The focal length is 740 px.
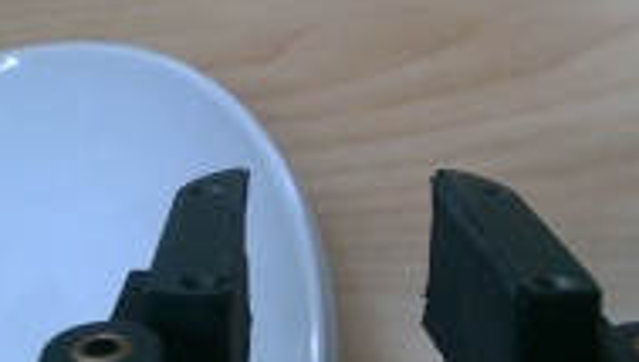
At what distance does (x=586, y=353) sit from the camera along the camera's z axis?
0.075 m

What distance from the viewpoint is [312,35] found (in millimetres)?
221

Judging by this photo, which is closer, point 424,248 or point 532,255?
point 532,255

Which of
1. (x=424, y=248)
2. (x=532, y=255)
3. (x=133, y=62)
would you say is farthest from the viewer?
(x=133, y=62)

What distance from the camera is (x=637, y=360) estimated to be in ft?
0.230

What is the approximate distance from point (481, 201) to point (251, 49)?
145 millimetres

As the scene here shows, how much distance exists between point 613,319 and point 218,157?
92 millimetres

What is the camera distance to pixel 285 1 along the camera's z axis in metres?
0.234

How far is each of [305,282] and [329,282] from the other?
0.080 ft

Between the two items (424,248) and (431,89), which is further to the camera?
(431,89)

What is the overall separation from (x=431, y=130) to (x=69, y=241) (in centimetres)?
9.9

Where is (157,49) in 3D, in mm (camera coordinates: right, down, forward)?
(-54, -43, 240)

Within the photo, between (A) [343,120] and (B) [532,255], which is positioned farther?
(A) [343,120]

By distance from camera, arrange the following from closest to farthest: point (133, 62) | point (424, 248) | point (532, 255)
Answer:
1. point (532, 255)
2. point (424, 248)
3. point (133, 62)

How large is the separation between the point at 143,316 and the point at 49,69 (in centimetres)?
14.9

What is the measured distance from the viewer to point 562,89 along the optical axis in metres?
0.182

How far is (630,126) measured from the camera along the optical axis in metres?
0.170

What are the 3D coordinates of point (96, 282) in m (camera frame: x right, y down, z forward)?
(-0.057, 0.026, 0.184)

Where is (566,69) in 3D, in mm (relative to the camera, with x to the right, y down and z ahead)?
(61, -28, 185)

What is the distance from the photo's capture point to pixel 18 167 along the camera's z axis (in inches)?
7.99

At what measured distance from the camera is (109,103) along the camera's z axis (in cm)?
19.6

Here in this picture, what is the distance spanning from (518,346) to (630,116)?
4.47 inches

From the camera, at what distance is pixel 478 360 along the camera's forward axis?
0.086 meters
